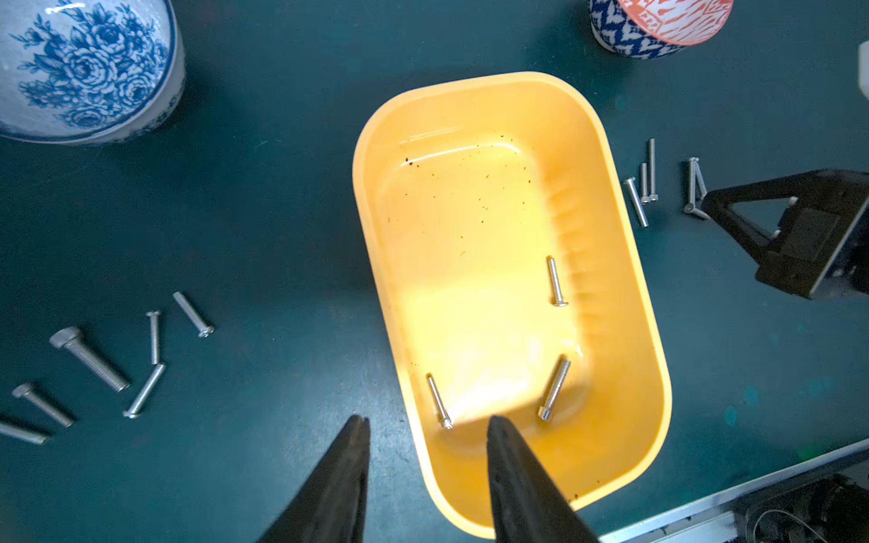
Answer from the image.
**Question:** Alignment to the blue flowered bowl at x=92, y=61, two components please: lateral and vertical.
**Answer:** Move the gripper 22 centimetres left and 11 centimetres up.

**Question:** left or right to line up w/ the thin screw at x=179, y=297?
**Answer:** Left, I think.

**Question:** Moving forward 9 centimetres along where it's aimed, does the hand stay short of the thin screw at x=179, y=297?
**Answer:** Yes.

